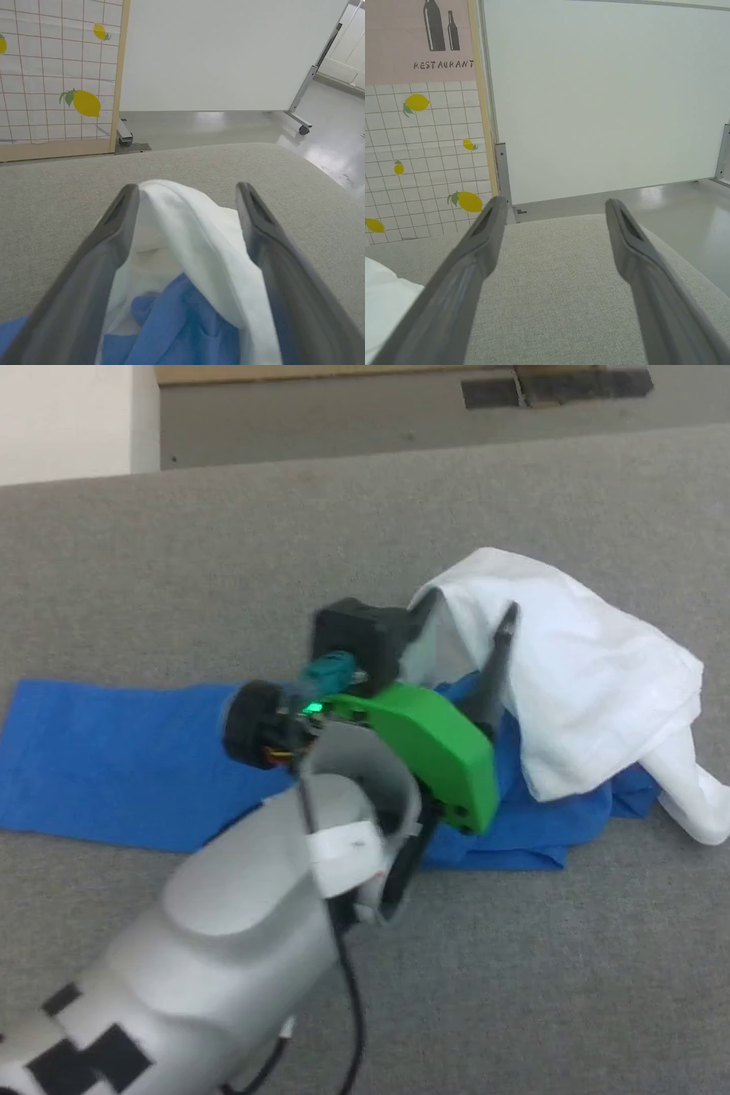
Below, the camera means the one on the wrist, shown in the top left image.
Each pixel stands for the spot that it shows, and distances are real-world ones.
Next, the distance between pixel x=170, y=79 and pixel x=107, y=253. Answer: Just about 1048 mm.
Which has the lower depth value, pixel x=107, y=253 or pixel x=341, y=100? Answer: Should be pixel x=107, y=253.
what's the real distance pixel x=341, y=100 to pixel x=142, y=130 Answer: It's about 2138 mm.
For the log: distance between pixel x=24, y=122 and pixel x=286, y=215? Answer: Looks like 729 mm.
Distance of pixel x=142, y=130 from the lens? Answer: Close to 1096 mm.
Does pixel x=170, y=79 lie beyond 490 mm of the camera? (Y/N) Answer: Y
